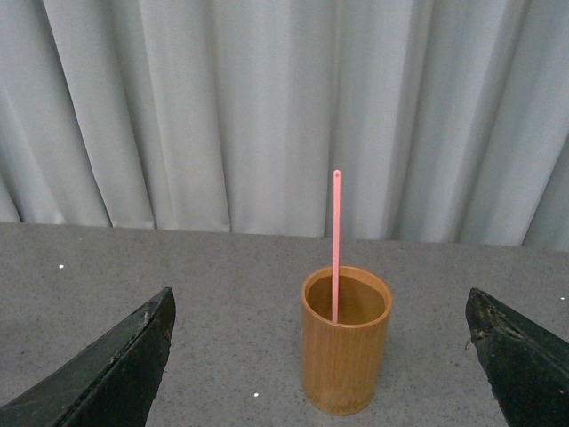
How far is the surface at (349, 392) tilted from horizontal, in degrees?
about 90°

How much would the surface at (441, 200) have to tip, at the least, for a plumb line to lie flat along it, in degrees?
about 0°

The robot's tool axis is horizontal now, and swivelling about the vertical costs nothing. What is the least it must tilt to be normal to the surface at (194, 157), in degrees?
about 3°

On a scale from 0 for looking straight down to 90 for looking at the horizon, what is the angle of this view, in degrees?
about 60°

